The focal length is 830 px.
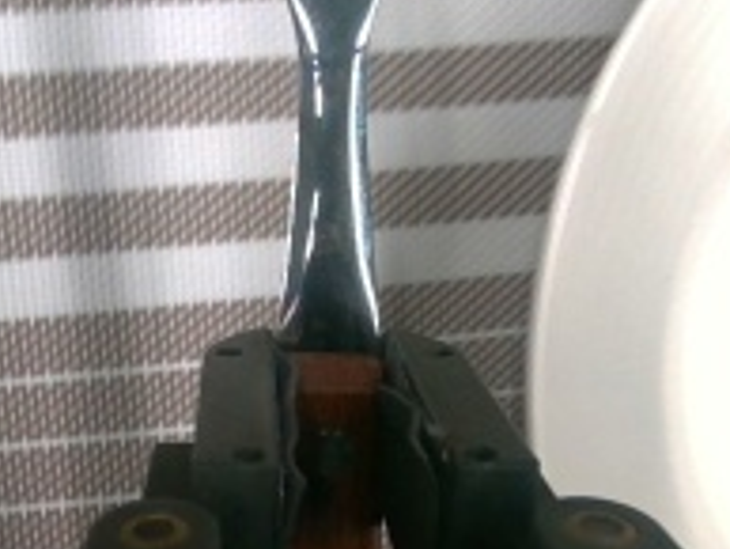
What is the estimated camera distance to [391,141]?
167mm

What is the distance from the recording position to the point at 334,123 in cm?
9.9

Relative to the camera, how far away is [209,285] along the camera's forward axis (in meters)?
0.159

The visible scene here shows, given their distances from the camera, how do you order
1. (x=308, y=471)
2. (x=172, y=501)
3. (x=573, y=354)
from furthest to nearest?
(x=573, y=354)
(x=308, y=471)
(x=172, y=501)

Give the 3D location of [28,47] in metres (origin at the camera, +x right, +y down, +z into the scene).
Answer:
(-0.062, -0.042, 0.148)

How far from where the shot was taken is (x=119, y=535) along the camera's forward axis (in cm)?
6.6

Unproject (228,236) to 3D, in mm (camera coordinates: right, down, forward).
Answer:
(-27, -7, 160)

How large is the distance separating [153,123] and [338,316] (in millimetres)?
72

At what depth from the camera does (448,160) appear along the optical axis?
170mm

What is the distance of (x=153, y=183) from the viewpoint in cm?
15.6

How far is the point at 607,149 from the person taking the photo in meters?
0.143

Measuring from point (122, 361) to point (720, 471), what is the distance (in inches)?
4.76

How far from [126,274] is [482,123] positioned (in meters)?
0.077

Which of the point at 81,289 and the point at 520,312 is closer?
the point at 81,289

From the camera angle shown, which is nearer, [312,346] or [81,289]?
[312,346]

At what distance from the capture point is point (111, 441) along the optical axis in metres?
0.157

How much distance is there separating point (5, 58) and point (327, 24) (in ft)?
0.259

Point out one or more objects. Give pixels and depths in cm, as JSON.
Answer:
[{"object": "wooden handle", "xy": [330, 531], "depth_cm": 9.1}]
